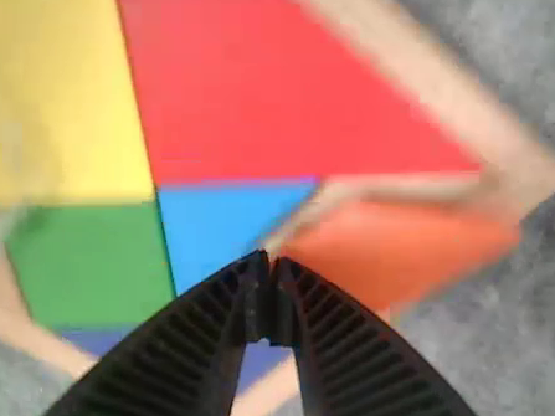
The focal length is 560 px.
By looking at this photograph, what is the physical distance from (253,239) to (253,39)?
4.7 cm

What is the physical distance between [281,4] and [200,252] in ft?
0.200

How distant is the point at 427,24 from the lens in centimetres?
10.9

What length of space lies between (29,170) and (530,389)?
14.0 centimetres

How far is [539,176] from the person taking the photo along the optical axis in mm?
120

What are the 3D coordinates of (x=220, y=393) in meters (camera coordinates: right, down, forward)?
(-0.010, 0.032, 0.099)

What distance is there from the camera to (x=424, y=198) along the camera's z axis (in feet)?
0.410

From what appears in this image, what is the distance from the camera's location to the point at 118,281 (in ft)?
0.461

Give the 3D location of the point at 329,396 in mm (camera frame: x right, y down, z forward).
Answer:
(8, 30, 90)

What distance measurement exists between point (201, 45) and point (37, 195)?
2.05 inches

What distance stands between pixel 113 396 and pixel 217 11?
71 mm

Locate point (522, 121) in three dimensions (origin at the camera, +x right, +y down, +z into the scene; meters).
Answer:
(0.052, -0.019, 0.116)

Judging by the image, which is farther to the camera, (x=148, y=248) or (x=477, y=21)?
(x=148, y=248)

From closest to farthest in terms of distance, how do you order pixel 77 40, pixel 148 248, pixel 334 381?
pixel 334 381 → pixel 77 40 → pixel 148 248

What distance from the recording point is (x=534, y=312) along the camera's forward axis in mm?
140

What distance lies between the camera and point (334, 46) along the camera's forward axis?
110 millimetres

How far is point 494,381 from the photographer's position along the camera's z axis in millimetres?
154

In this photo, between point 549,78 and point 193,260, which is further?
point 193,260

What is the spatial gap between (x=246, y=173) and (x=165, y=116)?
2.1cm

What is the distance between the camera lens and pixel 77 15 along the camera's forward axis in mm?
111

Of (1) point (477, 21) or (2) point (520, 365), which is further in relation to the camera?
(2) point (520, 365)

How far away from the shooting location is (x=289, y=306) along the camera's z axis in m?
0.115

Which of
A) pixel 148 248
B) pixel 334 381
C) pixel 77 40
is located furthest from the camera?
pixel 148 248
